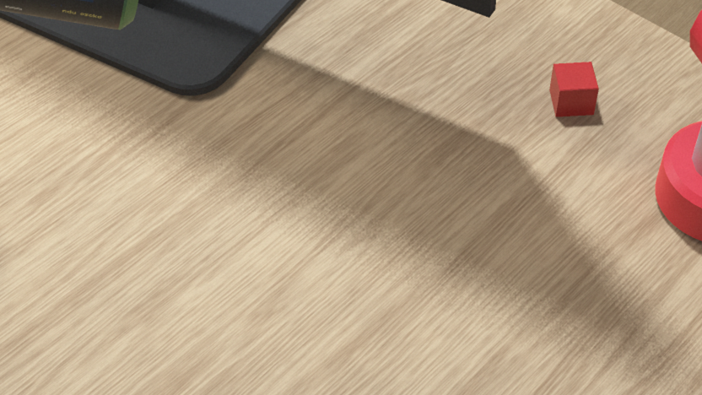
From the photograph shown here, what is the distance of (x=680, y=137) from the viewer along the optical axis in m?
0.651

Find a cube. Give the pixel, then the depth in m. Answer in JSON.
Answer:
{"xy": [574, 89], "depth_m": 0.693}

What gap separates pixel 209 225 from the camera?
0.665 meters

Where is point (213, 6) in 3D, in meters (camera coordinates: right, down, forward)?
(-0.097, -0.136, 0.778)

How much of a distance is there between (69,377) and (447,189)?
0.820ft

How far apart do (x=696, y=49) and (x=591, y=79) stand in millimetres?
114

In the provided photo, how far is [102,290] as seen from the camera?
2.090 ft

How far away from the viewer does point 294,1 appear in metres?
0.783

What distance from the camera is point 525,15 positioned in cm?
77.5

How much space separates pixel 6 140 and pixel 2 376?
7.07 inches

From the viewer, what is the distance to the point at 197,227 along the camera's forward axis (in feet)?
2.180

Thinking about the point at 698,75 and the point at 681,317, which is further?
the point at 698,75

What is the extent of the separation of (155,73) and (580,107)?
0.283 m

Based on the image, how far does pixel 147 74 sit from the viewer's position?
73.8cm

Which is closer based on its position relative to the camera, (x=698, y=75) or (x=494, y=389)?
(x=494, y=389)

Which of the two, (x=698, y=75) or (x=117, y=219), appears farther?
(x=698, y=75)

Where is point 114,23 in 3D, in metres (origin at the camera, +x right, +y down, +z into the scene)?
(-0.084, -0.062, 0.390)

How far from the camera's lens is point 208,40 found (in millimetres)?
755
